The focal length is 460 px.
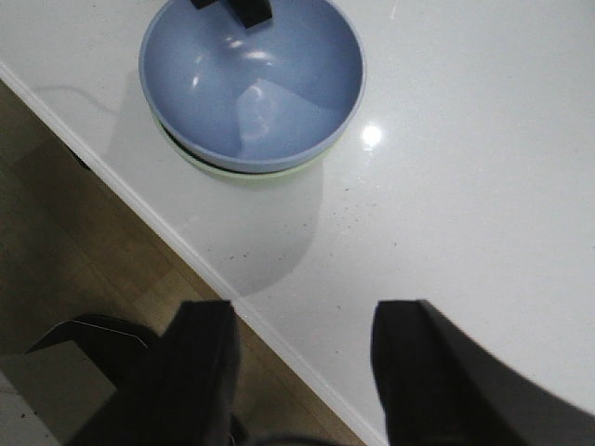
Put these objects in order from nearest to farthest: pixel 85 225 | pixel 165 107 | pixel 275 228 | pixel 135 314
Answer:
1. pixel 165 107
2. pixel 275 228
3. pixel 135 314
4. pixel 85 225

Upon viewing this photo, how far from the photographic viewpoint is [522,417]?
6.8cm

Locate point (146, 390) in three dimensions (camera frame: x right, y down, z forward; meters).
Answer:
(-0.025, 0.031, 0.079)

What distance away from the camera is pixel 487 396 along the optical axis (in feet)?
0.238

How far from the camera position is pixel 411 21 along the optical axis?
0.408 metres

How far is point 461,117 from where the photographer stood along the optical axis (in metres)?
0.373

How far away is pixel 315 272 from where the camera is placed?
0.319 m

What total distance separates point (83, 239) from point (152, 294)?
0.217 metres

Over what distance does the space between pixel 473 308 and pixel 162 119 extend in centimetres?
23.9

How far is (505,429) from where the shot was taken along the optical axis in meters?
0.066

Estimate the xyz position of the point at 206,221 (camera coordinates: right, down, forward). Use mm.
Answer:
(-63, 7, 329)

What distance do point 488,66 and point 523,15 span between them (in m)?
0.072

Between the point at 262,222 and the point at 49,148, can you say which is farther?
the point at 49,148

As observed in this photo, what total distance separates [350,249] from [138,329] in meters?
0.798

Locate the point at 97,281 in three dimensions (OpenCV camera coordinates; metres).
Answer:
(-0.448, 0.156, 1.047)

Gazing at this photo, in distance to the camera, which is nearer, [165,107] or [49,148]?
[165,107]

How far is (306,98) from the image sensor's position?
34.0cm

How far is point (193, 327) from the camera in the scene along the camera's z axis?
0.308ft

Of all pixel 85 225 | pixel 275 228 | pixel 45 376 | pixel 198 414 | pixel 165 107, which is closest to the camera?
pixel 198 414

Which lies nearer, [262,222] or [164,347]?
[164,347]

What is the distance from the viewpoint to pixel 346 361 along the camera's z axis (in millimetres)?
299

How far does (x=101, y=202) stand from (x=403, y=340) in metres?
1.136

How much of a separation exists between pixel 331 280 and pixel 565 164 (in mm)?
209
